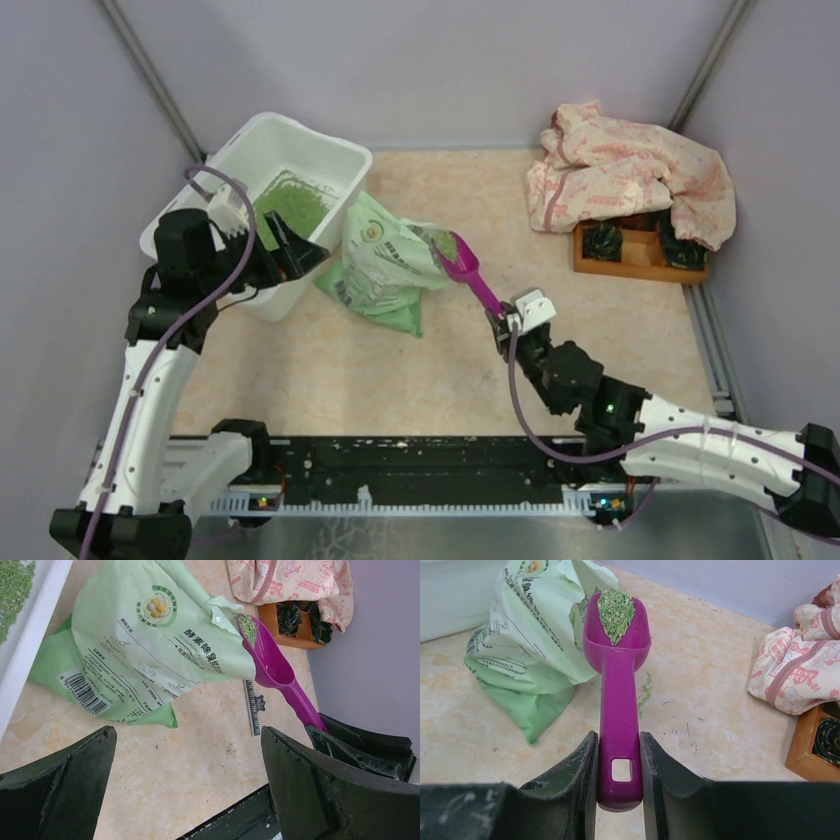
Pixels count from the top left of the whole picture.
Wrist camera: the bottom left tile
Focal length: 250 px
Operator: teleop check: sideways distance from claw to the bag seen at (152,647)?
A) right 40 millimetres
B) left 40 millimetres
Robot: B)
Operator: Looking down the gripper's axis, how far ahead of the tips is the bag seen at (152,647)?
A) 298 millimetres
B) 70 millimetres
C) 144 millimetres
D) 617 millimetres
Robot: C)
